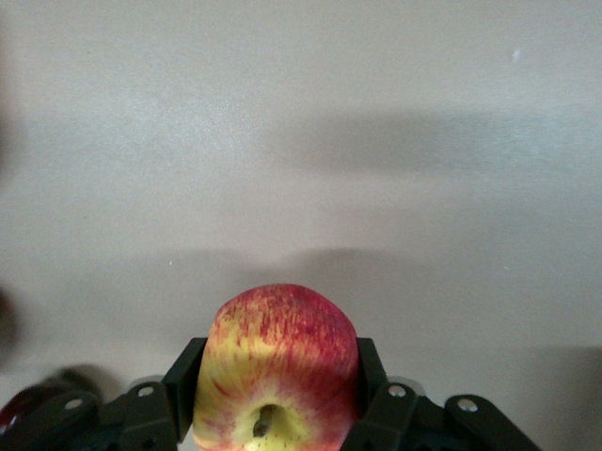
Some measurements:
**Question:** Which one is less deep in the scene, the point at (206, 264) or the apple @ (277, 367)?
a: the apple @ (277, 367)
b: the point at (206, 264)
**Answer:** a

**Question:** Can you tell how far the point at (311, 190) is from the camera?
a: 2.0 inches
b: 17.4 inches
c: 8.5 inches
d: 4.2 inches
**Answer:** c

**Question:** depth from camera for the point at (119, 282)
a: 9.0 inches
b: 5.4 inches
c: 3.2 inches
d: 1.9 inches
**Answer:** a

**Question:** What's the range from the camera to the point at (212, 57)?
a: 3.9 inches
b: 7.8 inches
c: 31.2 inches
d: 15.6 inches
**Answer:** b

